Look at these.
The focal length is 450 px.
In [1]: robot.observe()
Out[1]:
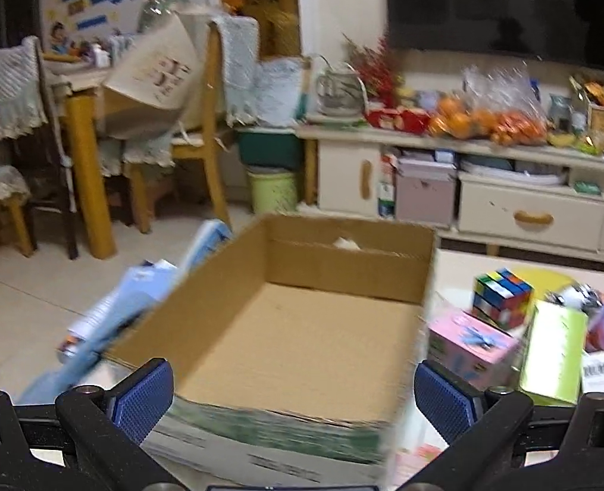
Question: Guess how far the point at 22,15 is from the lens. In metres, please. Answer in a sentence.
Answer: The estimated depth of the point at 22,15 from the camera is 3.09 m.

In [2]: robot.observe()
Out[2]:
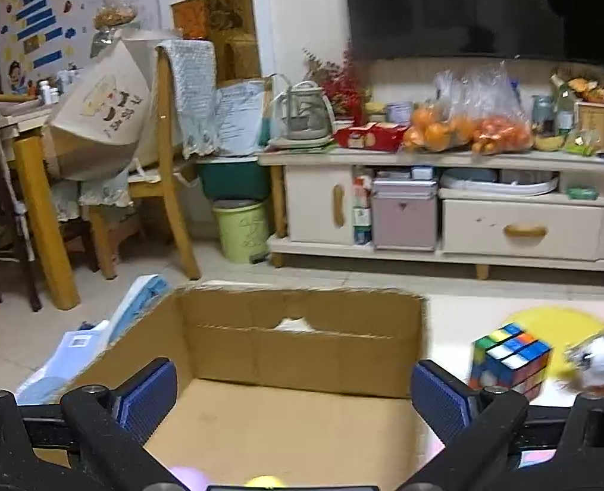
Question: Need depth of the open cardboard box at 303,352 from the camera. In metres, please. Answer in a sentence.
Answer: The open cardboard box at 303,352 appears at a camera distance of 0.34 m.

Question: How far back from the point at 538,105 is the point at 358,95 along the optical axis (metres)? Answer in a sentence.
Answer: The depth gap between the point at 538,105 and the farther point at 358,95 is 0.22 m.

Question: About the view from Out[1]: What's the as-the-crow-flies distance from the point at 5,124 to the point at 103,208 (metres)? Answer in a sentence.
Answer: In the real scene, the point at 5,124 and the point at 103,208 are separated by 0.53 m, point to point.

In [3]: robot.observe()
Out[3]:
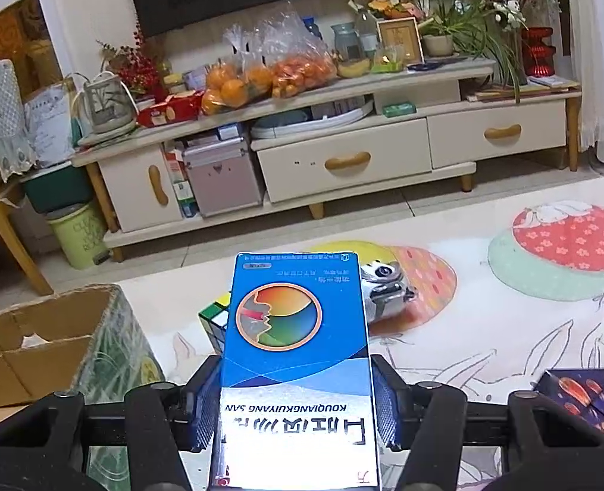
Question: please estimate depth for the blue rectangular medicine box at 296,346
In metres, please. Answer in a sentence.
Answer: From where the picture was taken, the blue rectangular medicine box at 296,346 is about 0.13 m away.

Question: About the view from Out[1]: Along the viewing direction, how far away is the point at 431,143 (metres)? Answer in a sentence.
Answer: The distance from the camera to the point at 431,143 is 1.27 m.

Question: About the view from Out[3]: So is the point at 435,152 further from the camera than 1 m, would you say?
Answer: yes

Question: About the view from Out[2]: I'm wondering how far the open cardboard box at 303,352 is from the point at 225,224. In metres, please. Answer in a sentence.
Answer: Measured in 3D, the distance from the point at 225,224 to the open cardboard box at 303,352 is 1.31 m.

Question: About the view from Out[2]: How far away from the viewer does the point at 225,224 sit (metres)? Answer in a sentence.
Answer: From the lens, the point at 225,224 is about 1.61 m away.

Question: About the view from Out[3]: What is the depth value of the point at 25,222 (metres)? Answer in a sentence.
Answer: The point at 25,222 lies at roughly 1.52 m from the camera.

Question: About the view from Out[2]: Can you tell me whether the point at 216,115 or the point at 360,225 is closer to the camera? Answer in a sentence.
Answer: Checking the point at 216,115 against the point at 360,225, the one with less depth is the point at 360,225.

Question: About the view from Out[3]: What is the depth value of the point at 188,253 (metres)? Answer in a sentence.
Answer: The z-distance from the camera to the point at 188,253 is 1.40 m.

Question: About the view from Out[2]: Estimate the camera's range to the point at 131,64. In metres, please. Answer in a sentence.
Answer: The camera sees the point at 131,64 at a depth of 1.24 m.

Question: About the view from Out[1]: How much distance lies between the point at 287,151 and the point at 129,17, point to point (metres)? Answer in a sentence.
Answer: The vector from the point at 287,151 to the point at 129,17 has a length of 1.33 m.

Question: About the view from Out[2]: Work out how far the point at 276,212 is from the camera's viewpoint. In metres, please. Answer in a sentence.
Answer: The point at 276,212 appears at a camera distance of 1.47 m.

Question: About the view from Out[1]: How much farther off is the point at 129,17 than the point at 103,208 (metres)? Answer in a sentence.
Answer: The point at 129,17 sits deeper in the scene than the point at 103,208, by 0.46 m.

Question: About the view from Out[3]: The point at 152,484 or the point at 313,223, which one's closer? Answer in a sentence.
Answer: The point at 313,223 and the point at 152,484 differ in depth, and the closer of them is the point at 152,484.

